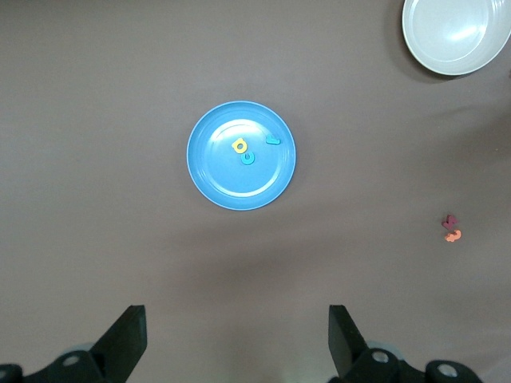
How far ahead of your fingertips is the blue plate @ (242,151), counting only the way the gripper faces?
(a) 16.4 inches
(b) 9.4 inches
a

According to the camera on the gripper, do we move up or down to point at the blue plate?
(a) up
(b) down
a

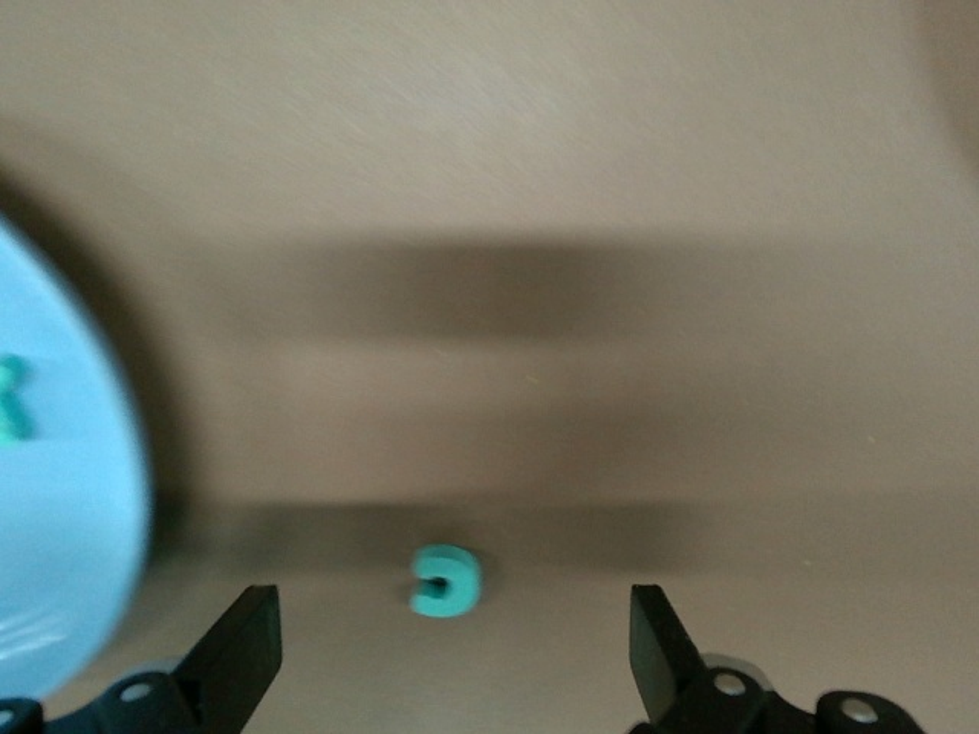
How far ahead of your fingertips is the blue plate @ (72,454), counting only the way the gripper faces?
0.7 inches

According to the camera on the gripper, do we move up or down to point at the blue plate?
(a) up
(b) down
a

